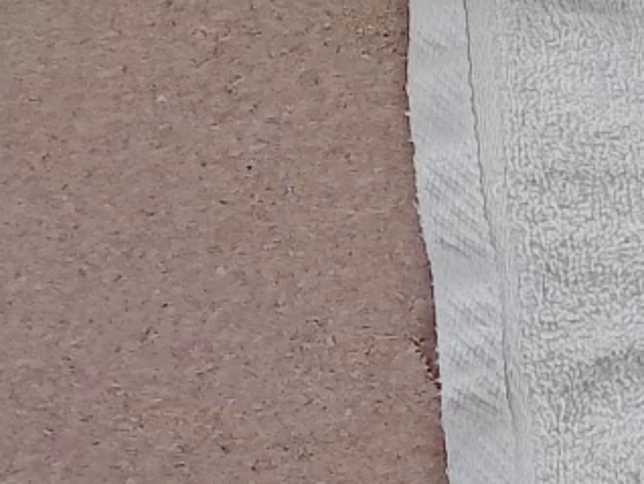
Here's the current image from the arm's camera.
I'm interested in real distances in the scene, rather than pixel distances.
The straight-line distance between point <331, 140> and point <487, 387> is 0.061 meters.
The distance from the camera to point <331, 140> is 0.235 meters.
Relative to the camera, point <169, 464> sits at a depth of 0.223 meters.
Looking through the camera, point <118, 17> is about 0.239 meters away.
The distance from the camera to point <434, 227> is 0.232 meters.
